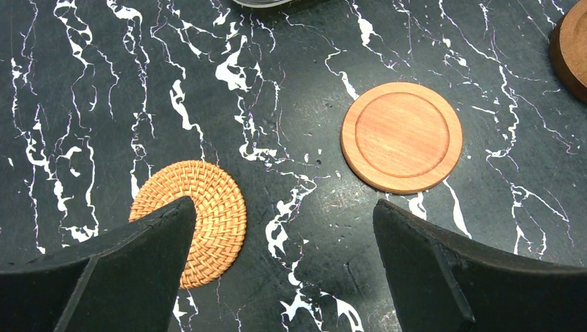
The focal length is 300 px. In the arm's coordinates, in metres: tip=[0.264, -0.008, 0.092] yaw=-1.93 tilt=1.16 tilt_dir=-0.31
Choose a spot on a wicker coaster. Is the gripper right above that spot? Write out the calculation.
Wicker coaster: at (192, 179)
Spot straight below the gripper: (297, 221)
Gap right in the picture: about -0.084 m
Gap up in the picture: about 0.034 m
Picture right, in the arm's axes = (cos(yaw), sin(yaw)) = (cos(-1.93), sin(-1.93)) = (-0.352, -0.936)
Picture up, in the arm's axes = (-sin(yaw), cos(yaw)) = (0.936, -0.352)
Move = gap right * picture right + gap up * picture up = -0.084 * (-0.352, -0.936) + 0.034 * (0.936, -0.352) = (0.061, 0.067) m
Goal = tip + move = (0.264, -0.008) + (0.061, 0.067) = (0.325, 0.059) m
Distance to move = sqrt(0.061^2 + 0.067^2) = 0.091 m
Lined up (within 0.02 m)? 0.091 >= 0.02, so no
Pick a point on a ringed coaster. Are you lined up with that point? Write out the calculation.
Ringed coaster: at (400, 131)
Spot straight below the gripper: (297, 221)
Gap right in the picture: about 0.080 m
Gap up in the picture: about 0.066 m
Picture right, in the arm's axes = (cos(yaw), sin(yaw)) = (cos(-1.93), sin(-1.93)) = (-0.352, -0.936)
Picture up, in the arm's axes = (-sin(yaw), cos(yaw)) = (0.936, -0.352)
Move = gap right * picture right + gap up * picture up = 0.080 * (-0.352, -0.936) + 0.066 * (0.936, -0.352) = (0.034, -0.098) m
Goal = tip + move = (0.264, -0.008) + (0.034, -0.098) = (0.298, -0.106) m
Distance to move = sqrt(0.034^2 + (-0.098)^2) = 0.104 m
Lined up (within 0.02 m)? 0.104 >= 0.02, so no
